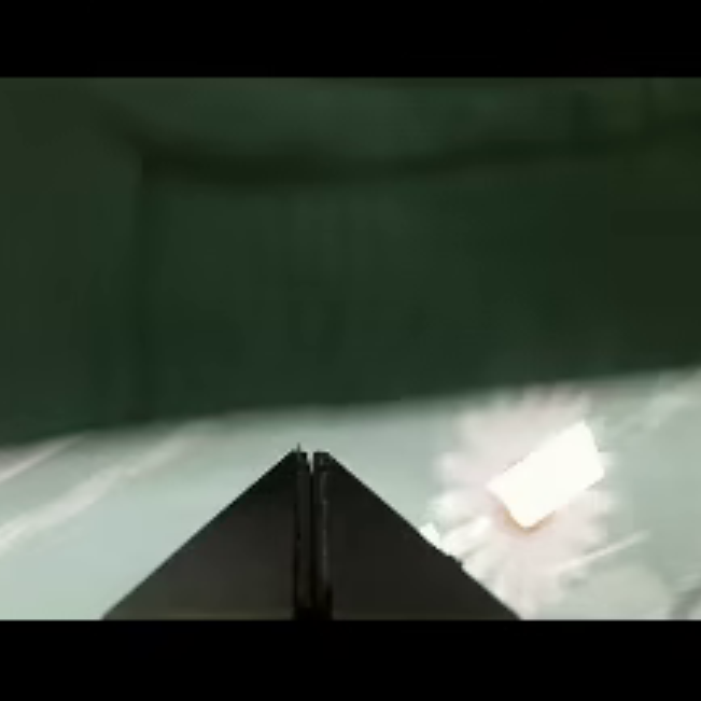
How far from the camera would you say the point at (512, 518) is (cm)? roughly 38.6 centimetres
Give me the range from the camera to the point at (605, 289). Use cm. roughly 41.9 centimetres
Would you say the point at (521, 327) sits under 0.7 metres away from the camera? yep
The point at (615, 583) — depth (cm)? roughly 42.4 centimetres
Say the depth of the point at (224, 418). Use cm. roughly 30.4 centimetres
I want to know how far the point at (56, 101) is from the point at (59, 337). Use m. roughly 0.083 metres
